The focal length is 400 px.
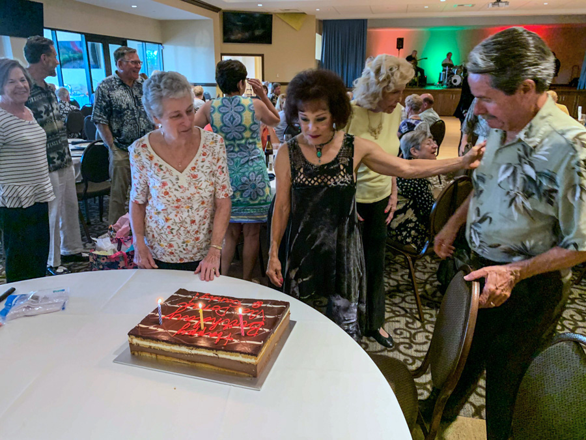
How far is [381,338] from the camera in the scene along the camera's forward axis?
2500 mm

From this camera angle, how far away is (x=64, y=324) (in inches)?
50.6

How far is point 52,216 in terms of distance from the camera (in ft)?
10.9

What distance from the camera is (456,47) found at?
15445mm

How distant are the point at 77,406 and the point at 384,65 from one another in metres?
1.96

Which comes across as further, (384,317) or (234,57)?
(234,57)

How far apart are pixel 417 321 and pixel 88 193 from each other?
332 centimetres

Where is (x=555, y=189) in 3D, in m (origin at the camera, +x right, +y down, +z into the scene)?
(0.79, -0.09, 1.21)

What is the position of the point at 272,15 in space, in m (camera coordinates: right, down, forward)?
(-0.65, -6.49, 12.73)

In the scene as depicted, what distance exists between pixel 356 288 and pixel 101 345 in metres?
1.10

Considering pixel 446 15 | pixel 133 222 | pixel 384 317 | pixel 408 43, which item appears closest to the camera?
pixel 133 222

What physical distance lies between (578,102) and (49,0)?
47.3 feet

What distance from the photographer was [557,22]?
44.6 feet

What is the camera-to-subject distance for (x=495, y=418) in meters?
1.50

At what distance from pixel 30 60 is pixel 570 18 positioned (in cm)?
1653

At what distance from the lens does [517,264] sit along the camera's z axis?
1.30m

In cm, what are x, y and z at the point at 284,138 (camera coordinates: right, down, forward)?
(-8, -82, 404)

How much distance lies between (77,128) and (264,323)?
6.17 meters

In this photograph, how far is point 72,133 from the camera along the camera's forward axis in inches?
251

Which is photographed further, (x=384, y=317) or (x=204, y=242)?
(x=384, y=317)

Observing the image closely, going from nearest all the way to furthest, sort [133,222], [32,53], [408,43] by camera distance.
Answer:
[133,222]
[32,53]
[408,43]

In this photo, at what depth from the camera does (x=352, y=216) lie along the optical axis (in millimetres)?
1805
